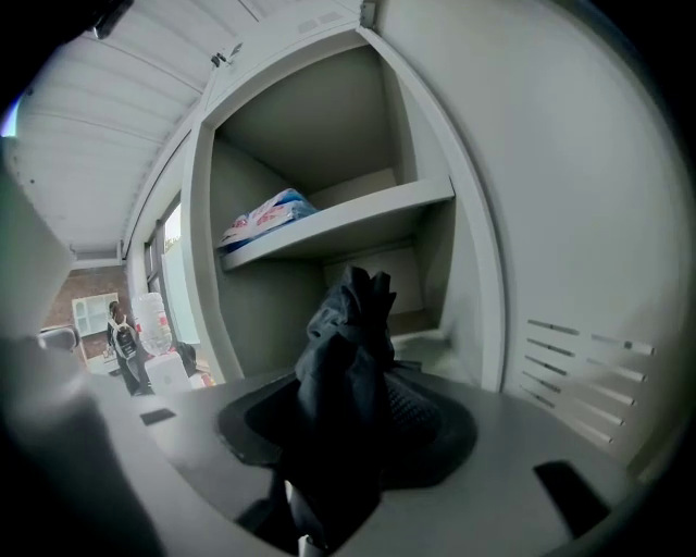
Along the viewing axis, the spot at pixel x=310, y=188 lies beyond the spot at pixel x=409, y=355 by 23.3 cm.
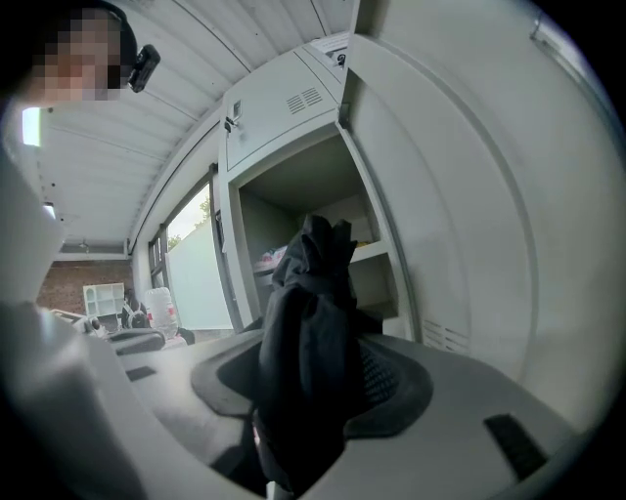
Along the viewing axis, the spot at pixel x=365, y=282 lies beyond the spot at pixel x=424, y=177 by 46.9 cm.
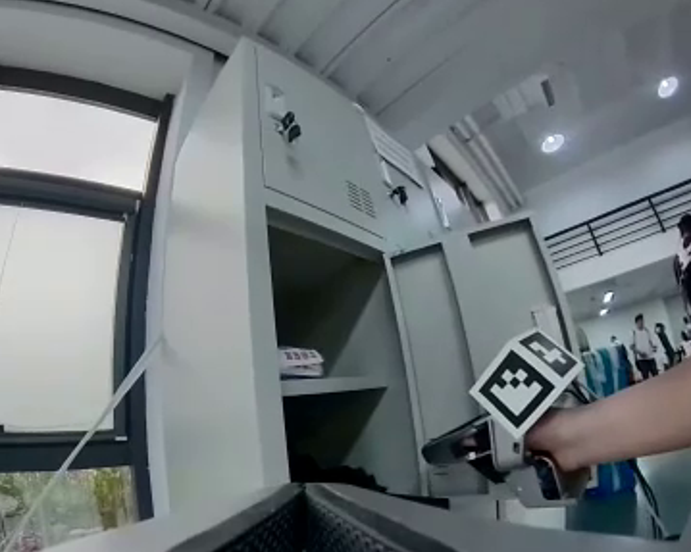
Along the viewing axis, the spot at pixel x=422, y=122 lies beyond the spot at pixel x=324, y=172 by 137.7 cm.
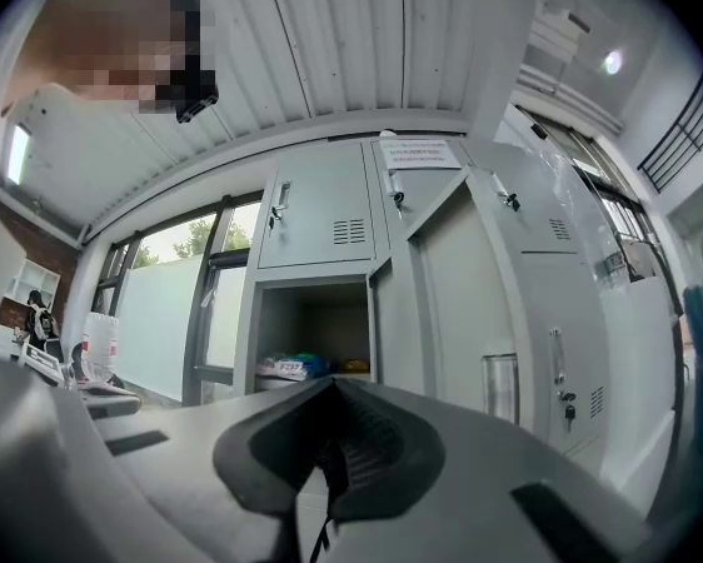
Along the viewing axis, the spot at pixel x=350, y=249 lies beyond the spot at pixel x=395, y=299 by 12.8 cm.
